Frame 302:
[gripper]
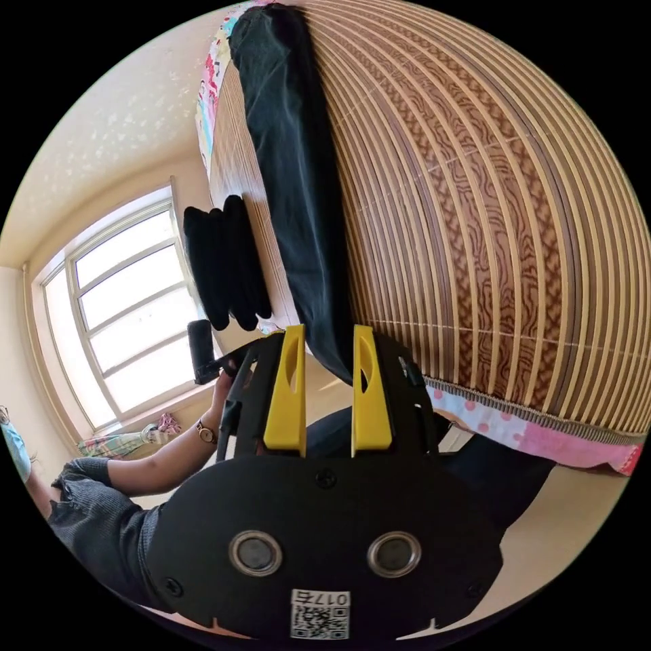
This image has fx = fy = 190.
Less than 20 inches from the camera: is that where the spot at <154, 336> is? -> Nope
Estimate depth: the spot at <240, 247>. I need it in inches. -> Around 14.9 inches
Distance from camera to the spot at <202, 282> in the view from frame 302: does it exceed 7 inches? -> Yep
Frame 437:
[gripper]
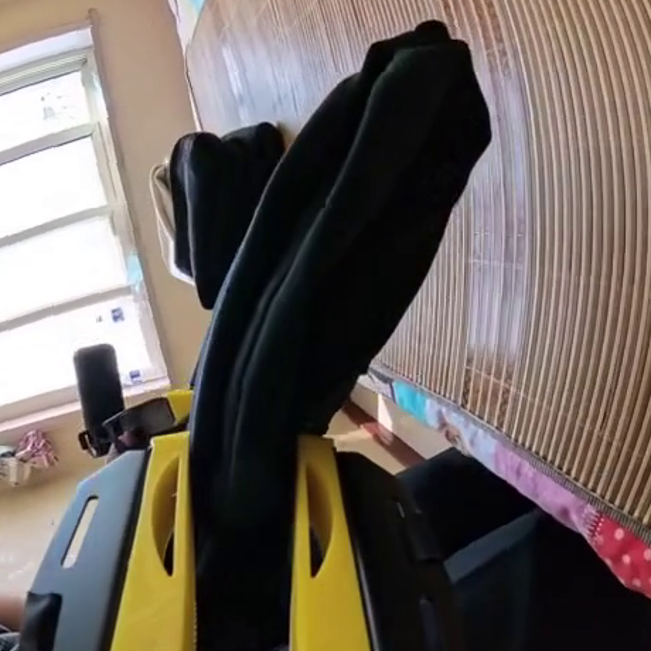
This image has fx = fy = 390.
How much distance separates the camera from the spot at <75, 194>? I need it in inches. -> Around 57.9 inches
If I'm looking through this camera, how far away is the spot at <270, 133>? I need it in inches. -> Around 28.9 inches
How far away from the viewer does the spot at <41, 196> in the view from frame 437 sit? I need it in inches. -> Around 55.7 inches
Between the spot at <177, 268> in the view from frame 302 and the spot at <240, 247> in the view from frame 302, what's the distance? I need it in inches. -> Around 49.2 inches
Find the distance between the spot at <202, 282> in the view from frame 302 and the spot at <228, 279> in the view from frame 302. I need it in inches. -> Around 2.4 inches
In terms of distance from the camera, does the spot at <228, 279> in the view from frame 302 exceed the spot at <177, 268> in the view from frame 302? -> Nope
